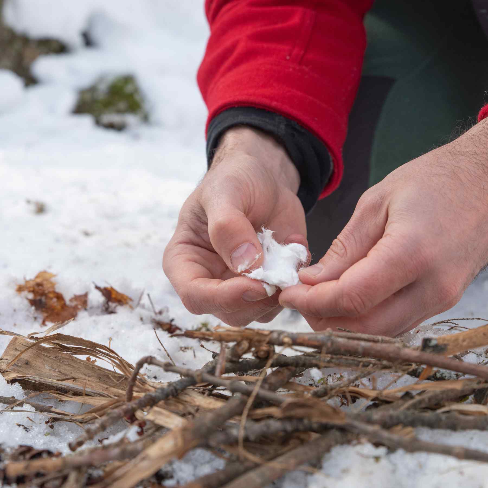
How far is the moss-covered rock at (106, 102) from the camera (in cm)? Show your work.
Edge pixels: (72, 110), (148, 110)
Real size ≈ 9.5 cm
Size in the image = 148 − 72 = 76 px
Focal length ≈ 1180 px
Distance from the camera = focal length × real size ÷ size in the image = 1180 × 9.5 ÷ 76 = 147.5 cm
